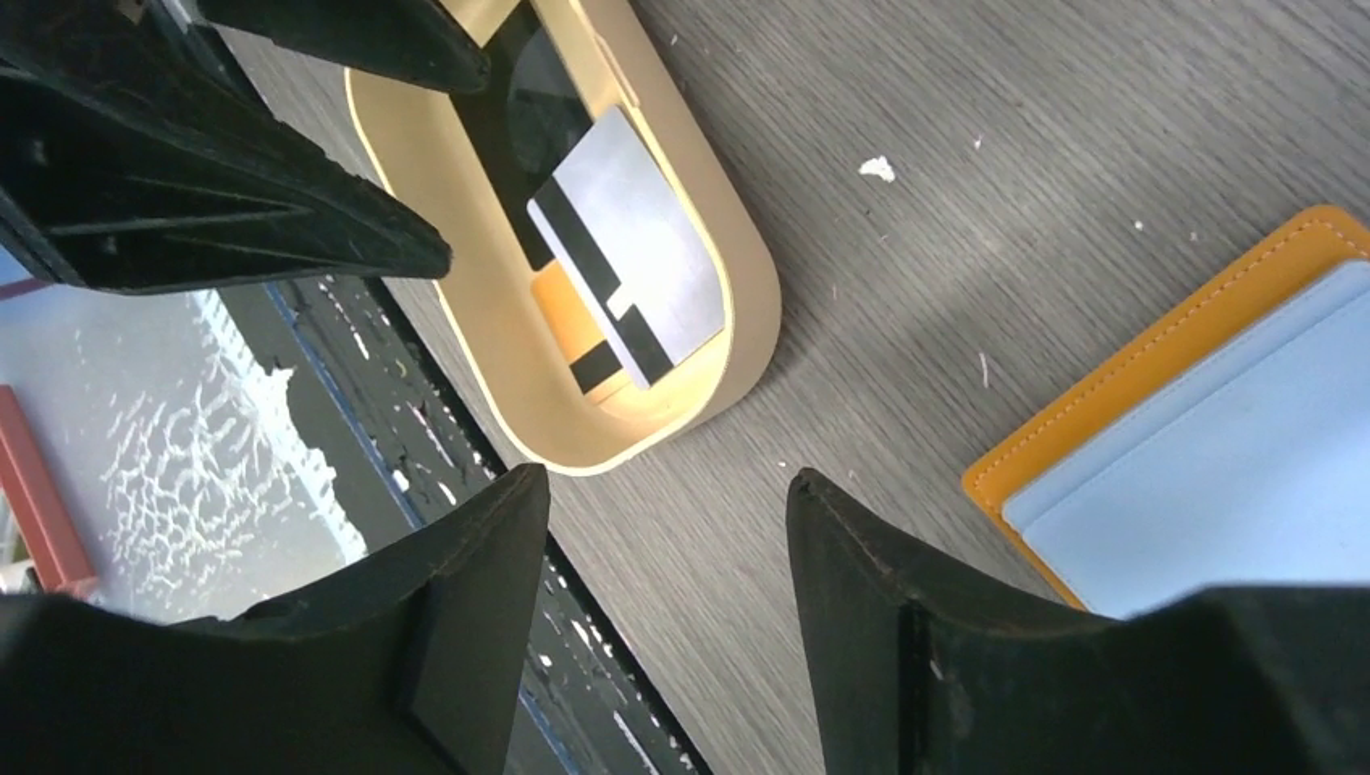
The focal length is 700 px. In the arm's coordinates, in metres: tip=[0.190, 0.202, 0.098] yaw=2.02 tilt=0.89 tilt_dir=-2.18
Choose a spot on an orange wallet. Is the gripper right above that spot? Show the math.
Orange wallet: at (1320, 238)
Going straight down, the gripper lands at: (810, 421)
Offset right in the image ≈ 0.117 m
Offset up in the image ≈ 0.052 m
Image right, in the arm's axes = (cos(yaw), sin(yaw)) = (cos(2.02), sin(2.02)) = (-0.434, 0.901)
Image up, in the arm's axes = (-sin(yaw), cos(yaw)) = (-0.901, -0.434)
Move = offset right * image right + offset up * image up = 0.117 * (-0.434, 0.901) + 0.052 * (-0.901, -0.434) = (-0.098, 0.083) m
Goal = tip + move = (0.190, 0.202) + (-0.098, 0.083) = (0.092, 0.285) m
Distance to move = sqrt((-0.098)^2 + 0.083^2) = 0.128 m
Lined up (within 0.02 m)? 0.128 >= 0.02, so no
